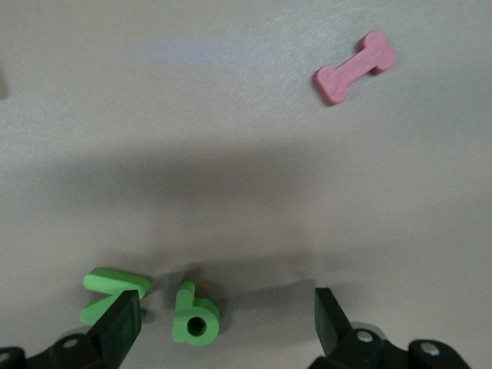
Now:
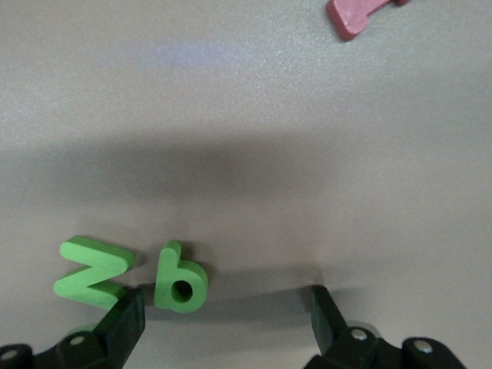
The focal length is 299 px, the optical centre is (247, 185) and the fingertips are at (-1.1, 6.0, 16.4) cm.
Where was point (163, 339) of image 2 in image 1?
[181, 367]
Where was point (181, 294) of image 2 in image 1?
[196, 328]
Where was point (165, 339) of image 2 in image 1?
[183, 367]
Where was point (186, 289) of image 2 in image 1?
[200, 324]
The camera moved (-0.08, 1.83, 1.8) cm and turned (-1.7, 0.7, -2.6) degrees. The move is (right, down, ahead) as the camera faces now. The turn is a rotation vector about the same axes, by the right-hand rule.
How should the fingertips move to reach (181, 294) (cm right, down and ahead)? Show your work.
Match in image 1: (196, 328)
Lens distortion: small, but the shift is too small to rely on once the turn is undone
Depth ≈ 14.6 cm
Right of the camera = (x − centre x) × depth / focal length = (181 − 247) × 14.6 / 299 = -3.2 cm
Down from the camera = (y − centre y) × depth / focal length = (294 − 185) × 14.6 / 299 = 5.3 cm
From the fingertips = (right, down, depth) − fingertips = (-3.2, 5.3, 14.6) − (-1.1, 6.0, 16.4) = (-2.1, -0.7, -1.8) cm
Would the fingertips close on that exact spot? maybe
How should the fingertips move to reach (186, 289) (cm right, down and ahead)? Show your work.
Match in image 1: (200, 324)
Lens distortion: small
Without the rotation = (200, 324) rotated by (1.7, -0.7, 2.6) degrees = (191, 311)
Parallax in y = 311 − 289 = 22 px
Pixels from centre = 311 − 185 = 126 px
Depth = (focal length × move down − pixels from centre × move ahead) / parallax = (299 × 1.83 − 126 × 1.8) / 22 = (547.17 − 226.8) / 22 = 320.37 / 22 = 14.6 cm
Right of the camera = (x − centre x) × depth / focal length = (186 − 247) × 14.6 / 299 = -3.0 cm
Down from the camera = (y − centre y) × depth / focal length = (289 − 185) × 14.6 / 299 = 5.1 cm
From the fingertips = (right, down, depth) − fingertips = (-3.0, 5.1, 14.6) − (-1.1, 6.0, 16.4) = (-1.9, -0.9, -1.8) cm
Would the fingertips close on that exact spot? maybe
